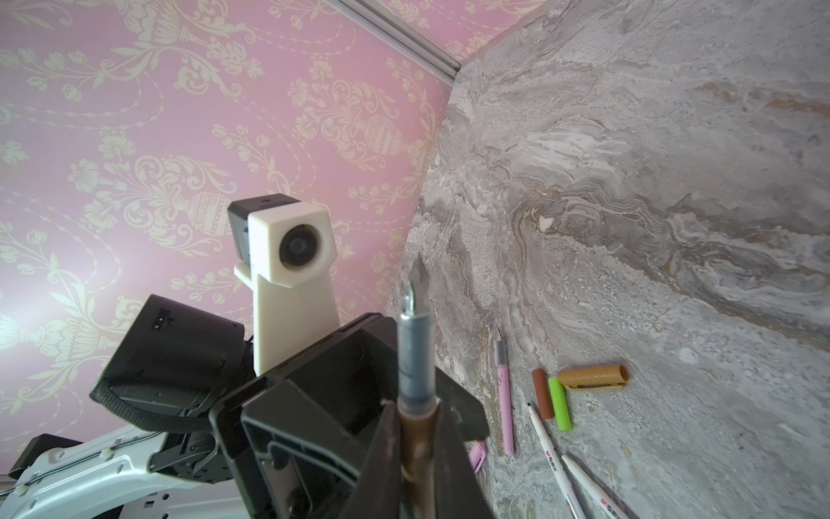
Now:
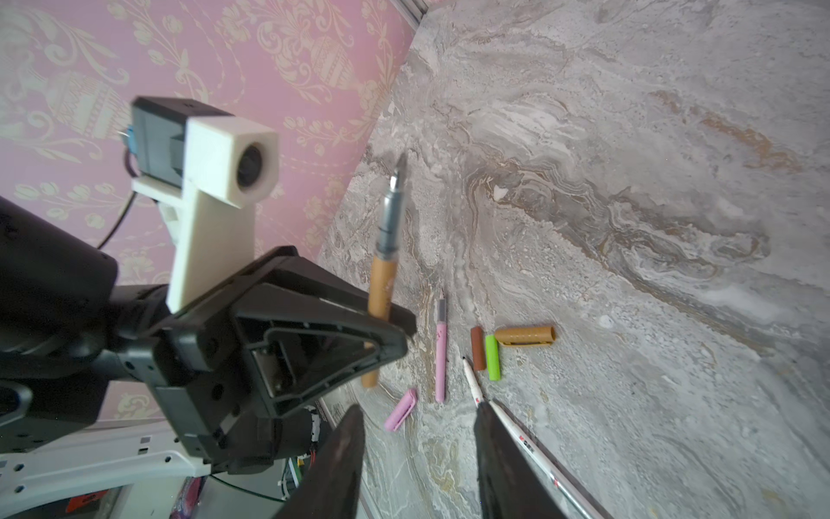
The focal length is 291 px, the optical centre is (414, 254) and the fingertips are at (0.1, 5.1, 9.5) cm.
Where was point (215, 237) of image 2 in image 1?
[285, 313]
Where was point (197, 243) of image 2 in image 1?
[266, 321]
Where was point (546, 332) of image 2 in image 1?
[615, 372]
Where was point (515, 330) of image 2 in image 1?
[580, 370]
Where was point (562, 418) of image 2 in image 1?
[652, 478]
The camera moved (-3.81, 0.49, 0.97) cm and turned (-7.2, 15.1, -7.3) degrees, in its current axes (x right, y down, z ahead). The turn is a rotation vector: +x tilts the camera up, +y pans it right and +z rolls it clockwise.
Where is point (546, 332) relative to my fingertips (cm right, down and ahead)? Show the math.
In image 1: (615, 372)
Lens distortion: small
Without the rotation = (615, 372) rotated by (7.2, -15.1, 7.3) degrees = (501, 336)
Shift in x = 501 − 546 = -45 px
Pixels from centre = 501 − 414 = 87 px
Depth = (focal length × move right − pixels from centre × move ahead) / shift = (291 × (-3.81) − 87 × 0.97) / (-45) = (-1108.71 − 84.39) / (-45) = -1193.1 / (-45) = 26.5 cm
Right of the camera ≈ 11.9 cm
Down from the camera ≈ 6.6 cm
Offset = (right, down, depth) − fingertips = (11.9, 6.6, 26.5) − (0.1, 5.1, 9.5) = (11.8, 1.5, 17.0) cm
Between the fingers? no
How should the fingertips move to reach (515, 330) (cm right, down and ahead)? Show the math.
In image 1: (580, 370)
Lens distortion: small
Without the rotation = (580, 370) rotated by (7.2, -15.1, 7.3) degrees = (474, 333)
Shift in x = 474 − 515 = -41 px
Pixels from centre = 474 − 414 = 60 px
Depth = (focal length × move right − pixels from centre × move ahead) / shift = (291 × (-3.81) − 60 × 0.97) / (-41) = (-1108.71 − 58.2) / (-41) = -1166.91 / (-41) = 28.5 cm
Right of the camera ≈ 9.8 cm
Down from the camera ≈ 6.9 cm
Offset = (right, down, depth) − fingertips = (9.8, 6.9, 28.5) − (0.1, 5.1, 9.5) = (9.7, 1.8, 19.0) cm
Between the fingers? no
